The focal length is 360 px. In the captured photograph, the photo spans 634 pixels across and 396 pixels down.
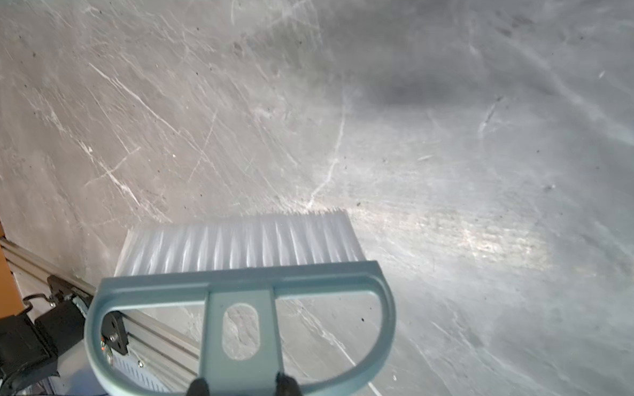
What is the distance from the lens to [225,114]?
0.254m

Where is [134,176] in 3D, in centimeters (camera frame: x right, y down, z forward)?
(-18.2, -2.0, 33.0)

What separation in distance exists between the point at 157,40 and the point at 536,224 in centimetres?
26.3

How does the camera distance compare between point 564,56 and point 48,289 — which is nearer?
point 564,56

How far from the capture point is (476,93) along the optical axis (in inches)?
7.32

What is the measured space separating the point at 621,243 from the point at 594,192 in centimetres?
2.4

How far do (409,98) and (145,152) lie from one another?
0.233 metres

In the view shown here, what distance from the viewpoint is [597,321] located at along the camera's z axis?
20.0cm

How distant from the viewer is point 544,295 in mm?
206

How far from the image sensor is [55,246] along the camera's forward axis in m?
0.483

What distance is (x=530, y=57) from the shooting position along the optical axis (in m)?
0.173

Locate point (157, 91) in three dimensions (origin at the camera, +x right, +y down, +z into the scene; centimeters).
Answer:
(-13.2, -8.3, 27.6)

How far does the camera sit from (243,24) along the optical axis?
0.730 feet

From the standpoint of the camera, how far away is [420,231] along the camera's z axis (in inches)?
8.74

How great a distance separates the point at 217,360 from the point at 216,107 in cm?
20.1

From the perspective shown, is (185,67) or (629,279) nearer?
(629,279)

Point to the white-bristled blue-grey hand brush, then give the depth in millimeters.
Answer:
(242,291), 112 millimeters

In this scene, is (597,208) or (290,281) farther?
(597,208)
